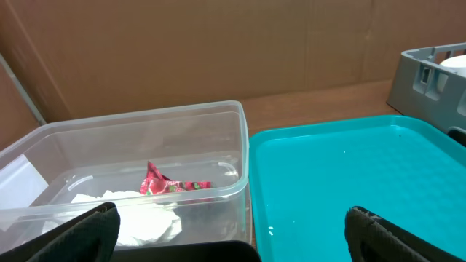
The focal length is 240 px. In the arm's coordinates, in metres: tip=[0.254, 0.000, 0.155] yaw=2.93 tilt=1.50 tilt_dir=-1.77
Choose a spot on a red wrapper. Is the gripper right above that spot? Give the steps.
Red wrapper: pixel (157, 184)
Spot straight below the gripper: below the picture
Error right in the picture: about -0.123 m
Error up in the picture: about 0.180 m
Picture right, in the arm's axes = (cos(yaw), sin(yaw)) = (cos(2.93), sin(2.93)) = (-0.978, 0.210)
Picture up, in the arm's axes = (-sin(yaw), cos(yaw)) = (-0.210, -0.978)
Move = error right * picture right + error up * picture up = -0.123 * (-0.978, 0.210) + 0.180 * (-0.210, -0.978) = (0.082, -0.202) m
New position = tip + move = (0.254, 0.000) + (0.082, -0.202) = (0.336, -0.202) m
Length of the move = sqrt(0.082^2 + (-0.202)^2) = 0.218 m
Lined up (within 0.02 m)? 0.218 >= 0.02, so no
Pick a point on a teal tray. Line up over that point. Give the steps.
Teal tray: pixel (379, 163)
Spot straight below the gripper: below the picture
Error right in the picture: about 0.195 m
Error up in the picture: about 0.208 m
Picture right, in the arm's axes = (cos(yaw), sin(yaw)) = (cos(2.93), sin(2.93)) = (-0.978, 0.210)
Picture up, in the arm's axes = (-sin(yaw), cos(yaw)) = (-0.210, -0.978)
Move = error right * picture right + error up * picture up = 0.195 * (-0.978, 0.210) + 0.208 * (-0.210, -0.978) = (-0.234, -0.162) m
New position = tip + move = (0.254, 0.000) + (-0.234, -0.162) = (0.020, -0.162) m
Length of the move = sqrt((-0.234)^2 + (-0.162)^2) = 0.285 m
Lined up before the move (within 0.02 m)? 0.285 >= 0.02, so no
